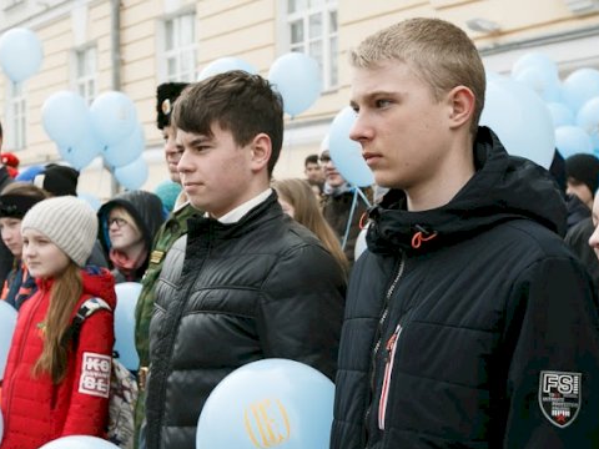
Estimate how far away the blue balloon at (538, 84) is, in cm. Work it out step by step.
Opposite edges: (522, 70), (560, 97)
Physical span ≈ 34.3 cm
Apparent span = √((560 − 522)² + (97 − 70)²) = 47 px
Focal length ≈ 950 px
Depth = focal length × physical span / apparent span = 950 × 34.3 / 47 = 693.3 cm
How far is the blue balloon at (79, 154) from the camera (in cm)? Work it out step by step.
Opposite edges: (62, 160), (99, 145)
Physical span ≈ 31.6 cm
Apparent span = √((99 − 62)² + (160 − 145)²) = 40 px
Depth = focal length × physical span / apparent span = 950 × 31.6 / 40 = 750.5 cm
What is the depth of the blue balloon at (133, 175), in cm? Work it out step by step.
Opposite edges: (115, 180), (147, 164)
Physical span ≈ 32.6 cm
Apparent span = √((147 − 115)² + (180 − 164)²) = 36 px
Depth = focal length × physical span / apparent span = 950 × 32.6 / 36 = 860.3 cm
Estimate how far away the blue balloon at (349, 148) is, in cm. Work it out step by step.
Opposite edges: (343, 108), (364, 187)
Physical span ≈ 36.9 cm
Apparent span = √((364 − 343)² + (187 − 108)²) = 82 px
Depth = focal length × physical span / apparent span = 950 × 36.9 / 82 = 427.5 cm
